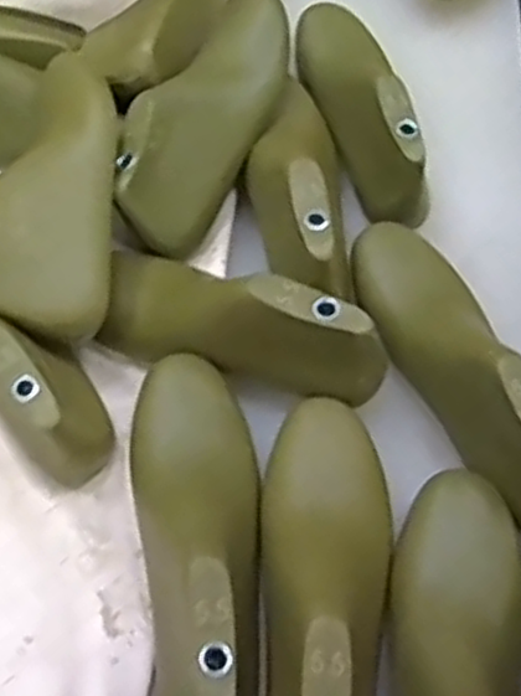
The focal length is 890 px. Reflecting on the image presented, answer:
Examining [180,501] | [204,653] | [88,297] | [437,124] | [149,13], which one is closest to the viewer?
[204,653]

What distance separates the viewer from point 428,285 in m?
0.580

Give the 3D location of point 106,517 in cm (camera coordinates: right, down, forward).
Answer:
(-9.4, 10.3, 54.1)

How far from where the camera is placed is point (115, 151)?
591mm

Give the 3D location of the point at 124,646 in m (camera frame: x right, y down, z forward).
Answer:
(-0.075, 0.164, 0.490)

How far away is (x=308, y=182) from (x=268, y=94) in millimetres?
104

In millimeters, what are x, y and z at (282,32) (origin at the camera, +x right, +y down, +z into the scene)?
(16, -236, 664)

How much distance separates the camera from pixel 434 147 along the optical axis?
2.438ft

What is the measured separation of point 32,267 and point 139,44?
0.206 meters

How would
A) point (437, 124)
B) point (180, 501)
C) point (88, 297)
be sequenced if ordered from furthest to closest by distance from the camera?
point (437, 124) > point (88, 297) > point (180, 501)

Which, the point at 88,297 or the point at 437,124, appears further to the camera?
the point at 437,124

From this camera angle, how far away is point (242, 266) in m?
0.652

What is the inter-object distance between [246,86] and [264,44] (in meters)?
0.042

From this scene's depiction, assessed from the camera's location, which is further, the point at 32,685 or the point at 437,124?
the point at 437,124

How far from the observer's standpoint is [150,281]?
1.929 feet

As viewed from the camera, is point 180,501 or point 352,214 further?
point 352,214

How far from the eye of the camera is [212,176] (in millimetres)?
622

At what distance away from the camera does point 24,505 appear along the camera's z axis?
547mm

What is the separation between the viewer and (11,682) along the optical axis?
496 mm

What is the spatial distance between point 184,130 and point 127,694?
0.359 metres

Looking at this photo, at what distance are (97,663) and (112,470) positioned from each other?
126 mm

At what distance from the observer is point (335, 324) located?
52.2 centimetres

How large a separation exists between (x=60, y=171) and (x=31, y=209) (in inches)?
1.35
